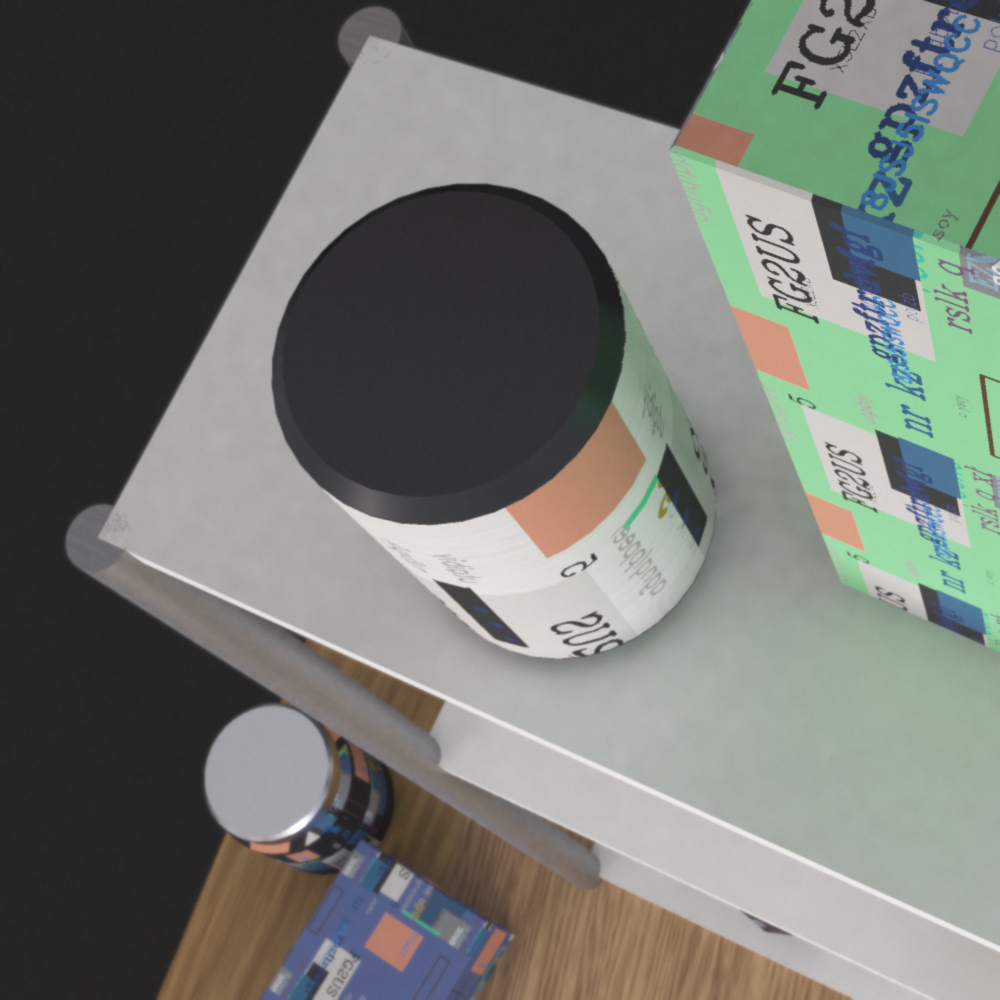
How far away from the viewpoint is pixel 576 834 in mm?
1036

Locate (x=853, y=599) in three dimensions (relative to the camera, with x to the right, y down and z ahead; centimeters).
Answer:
(8.3, 2.3, 45.9)

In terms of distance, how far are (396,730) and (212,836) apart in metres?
1.14

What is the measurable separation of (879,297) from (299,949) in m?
0.79

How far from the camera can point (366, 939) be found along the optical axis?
1.00m

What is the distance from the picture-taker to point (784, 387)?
0.35 meters

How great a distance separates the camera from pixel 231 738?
1.01 m

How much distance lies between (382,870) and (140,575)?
511 mm

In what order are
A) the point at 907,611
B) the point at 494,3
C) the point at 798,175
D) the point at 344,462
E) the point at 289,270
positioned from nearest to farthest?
the point at 798,175 < the point at 344,462 < the point at 907,611 < the point at 289,270 < the point at 494,3

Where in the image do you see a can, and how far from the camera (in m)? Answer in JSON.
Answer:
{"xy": [497, 418], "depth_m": 0.377}

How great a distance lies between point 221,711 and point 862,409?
1.57m

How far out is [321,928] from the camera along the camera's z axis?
3.313 feet

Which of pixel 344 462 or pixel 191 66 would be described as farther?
pixel 191 66

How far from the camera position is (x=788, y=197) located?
0.27m

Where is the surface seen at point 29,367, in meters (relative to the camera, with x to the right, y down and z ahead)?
(-0.493, -0.139, 2.046)

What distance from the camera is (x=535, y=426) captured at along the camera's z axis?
0.37 metres

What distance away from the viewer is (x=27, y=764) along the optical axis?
189.0 cm

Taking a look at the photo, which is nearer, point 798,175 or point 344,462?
point 798,175
